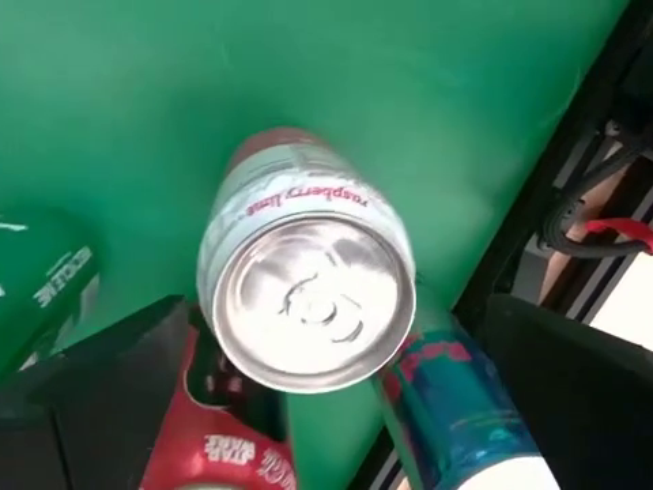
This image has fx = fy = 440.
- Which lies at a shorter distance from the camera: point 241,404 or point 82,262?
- Point 241,404.
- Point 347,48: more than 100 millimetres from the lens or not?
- Yes.
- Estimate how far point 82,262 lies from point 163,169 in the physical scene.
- Approximately 58 millimetres.
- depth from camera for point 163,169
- Approximately 216 millimetres.
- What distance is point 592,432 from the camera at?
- Approximately 77 millimetres.
